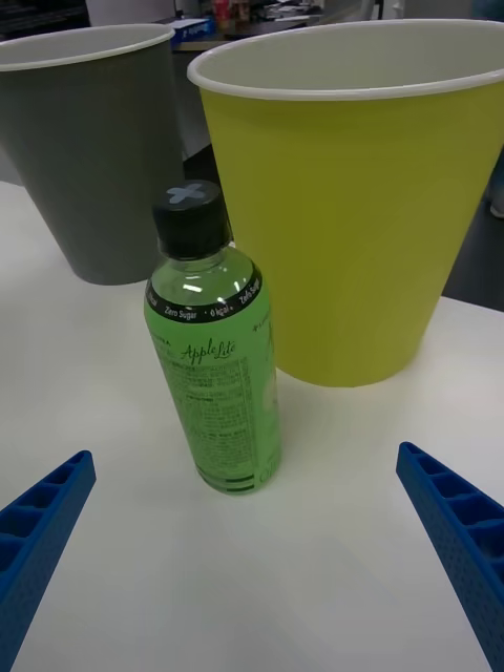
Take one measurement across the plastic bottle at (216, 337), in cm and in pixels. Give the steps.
Physical span ≈ 5.8 cm
Endpoints: (159, 357), (270, 320)
Apparent span = sqrt((270 - 159)^2 + (357 - 320)^2) = 117 px
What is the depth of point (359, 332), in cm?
29.9
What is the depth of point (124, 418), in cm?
34.7
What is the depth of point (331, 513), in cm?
27.1
